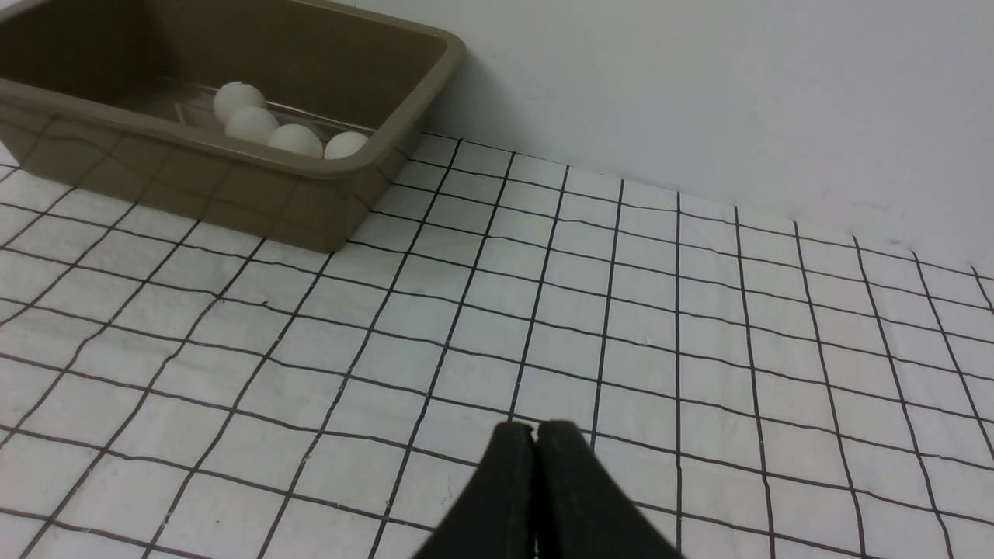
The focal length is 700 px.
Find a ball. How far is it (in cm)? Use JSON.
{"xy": [236, 95], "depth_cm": 54.7}
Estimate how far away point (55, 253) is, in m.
0.445
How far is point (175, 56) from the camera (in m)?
0.599
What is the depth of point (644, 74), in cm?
54.0
